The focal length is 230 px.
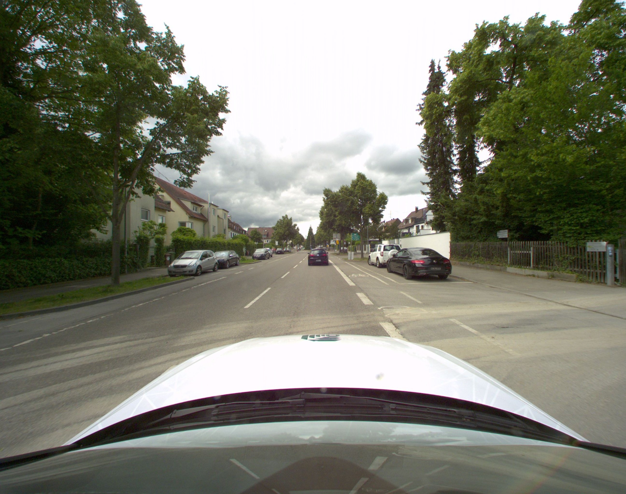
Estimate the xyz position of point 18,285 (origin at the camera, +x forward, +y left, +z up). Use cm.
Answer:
(925, 1179, -155)

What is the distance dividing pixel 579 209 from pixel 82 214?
20.3 metres

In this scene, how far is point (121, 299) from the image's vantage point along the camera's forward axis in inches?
298

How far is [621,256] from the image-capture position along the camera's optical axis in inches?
284

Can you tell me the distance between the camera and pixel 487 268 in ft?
40.2

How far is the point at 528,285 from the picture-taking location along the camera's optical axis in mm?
7882

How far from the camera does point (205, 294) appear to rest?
814cm

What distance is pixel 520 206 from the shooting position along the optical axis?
985 cm

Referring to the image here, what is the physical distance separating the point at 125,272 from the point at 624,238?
23.3m

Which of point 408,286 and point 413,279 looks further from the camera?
point 413,279

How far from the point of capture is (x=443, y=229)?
20.1 meters

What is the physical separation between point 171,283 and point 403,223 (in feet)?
207

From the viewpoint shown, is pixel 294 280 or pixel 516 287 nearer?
pixel 516 287

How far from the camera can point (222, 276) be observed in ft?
43.6

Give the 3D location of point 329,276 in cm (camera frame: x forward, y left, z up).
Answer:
(1222, -64, -159)

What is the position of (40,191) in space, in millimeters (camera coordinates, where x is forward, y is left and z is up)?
(10598, 12545, 2409)

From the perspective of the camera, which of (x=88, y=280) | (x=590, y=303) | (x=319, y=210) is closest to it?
(x=590, y=303)

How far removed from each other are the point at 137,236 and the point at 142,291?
8761 mm

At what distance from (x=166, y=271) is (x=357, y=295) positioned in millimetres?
15003

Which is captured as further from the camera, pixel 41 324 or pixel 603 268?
pixel 603 268

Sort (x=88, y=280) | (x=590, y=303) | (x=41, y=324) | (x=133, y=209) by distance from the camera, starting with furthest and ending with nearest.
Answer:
1. (x=133, y=209)
2. (x=88, y=280)
3. (x=590, y=303)
4. (x=41, y=324)

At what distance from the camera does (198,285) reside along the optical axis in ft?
33.2

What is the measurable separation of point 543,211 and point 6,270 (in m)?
20.9
